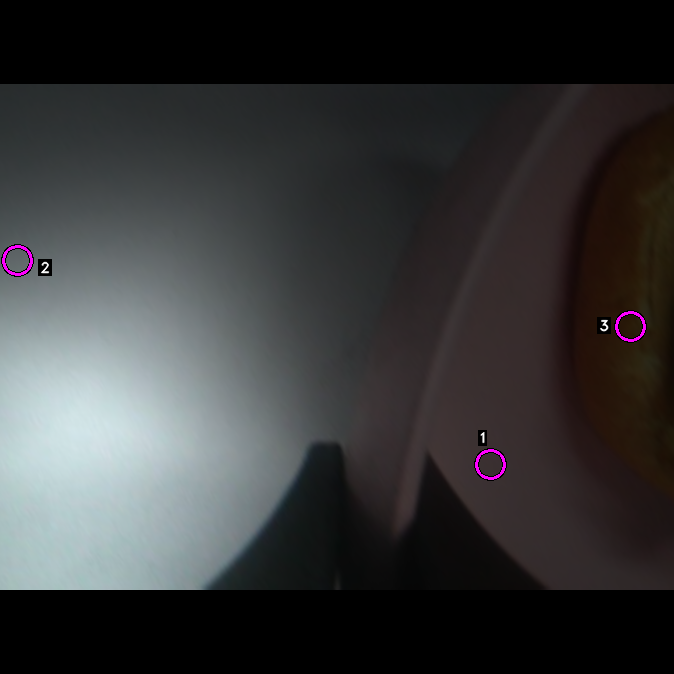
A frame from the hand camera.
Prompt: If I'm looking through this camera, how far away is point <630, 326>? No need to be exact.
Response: 137 millimetres

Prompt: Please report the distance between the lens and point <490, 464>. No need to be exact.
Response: 141 millimetres

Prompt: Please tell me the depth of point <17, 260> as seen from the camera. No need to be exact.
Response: 184 millimetres

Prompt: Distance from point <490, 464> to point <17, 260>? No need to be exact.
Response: 138 millimetres

